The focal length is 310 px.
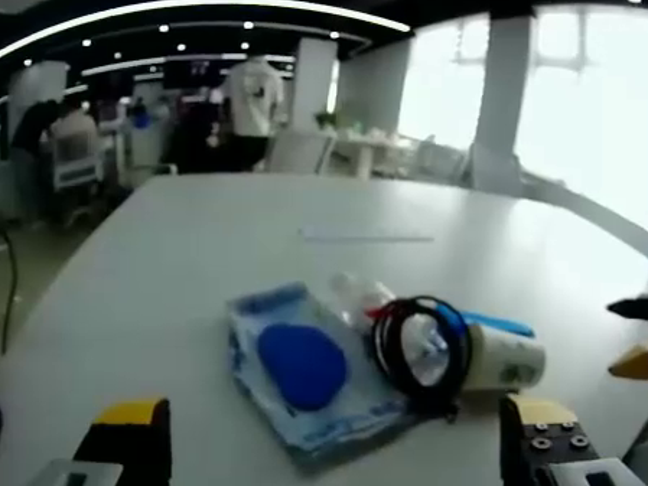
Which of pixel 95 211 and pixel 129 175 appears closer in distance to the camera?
pixel 95 211

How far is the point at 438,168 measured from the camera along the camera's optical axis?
2623mm

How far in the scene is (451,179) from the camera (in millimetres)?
2481

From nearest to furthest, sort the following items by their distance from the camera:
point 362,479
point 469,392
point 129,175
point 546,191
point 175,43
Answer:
point 362,479 < point 469,392 < point 546,191 < point 129,175 < point 175,43

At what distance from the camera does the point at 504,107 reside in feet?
8.152

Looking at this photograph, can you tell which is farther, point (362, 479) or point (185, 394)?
point (185, 394)

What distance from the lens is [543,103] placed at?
2034 mm

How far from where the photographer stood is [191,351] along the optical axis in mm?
278

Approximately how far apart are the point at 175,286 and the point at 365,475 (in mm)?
329

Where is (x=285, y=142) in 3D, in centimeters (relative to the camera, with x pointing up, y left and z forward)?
(56.5, 21.7, 163.8)

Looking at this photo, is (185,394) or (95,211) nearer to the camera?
(185,394)

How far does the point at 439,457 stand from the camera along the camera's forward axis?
0.190 m

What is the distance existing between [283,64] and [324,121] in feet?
10.102

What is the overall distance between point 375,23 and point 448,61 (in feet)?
6.410

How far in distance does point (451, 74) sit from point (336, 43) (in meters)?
2.813

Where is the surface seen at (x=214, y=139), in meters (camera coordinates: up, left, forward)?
(0.840, 0.870, 2.241)

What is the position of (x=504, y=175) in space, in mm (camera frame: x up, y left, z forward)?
(410, -1019, 1504)

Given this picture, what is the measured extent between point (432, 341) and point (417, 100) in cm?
440.2

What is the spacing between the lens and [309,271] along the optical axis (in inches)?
17.93

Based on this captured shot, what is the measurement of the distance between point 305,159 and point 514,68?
2409 millimetres

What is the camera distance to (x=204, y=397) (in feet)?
0.749

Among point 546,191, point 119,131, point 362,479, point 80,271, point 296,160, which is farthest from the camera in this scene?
point 119,131

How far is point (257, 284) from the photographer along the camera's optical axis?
1.337 ft
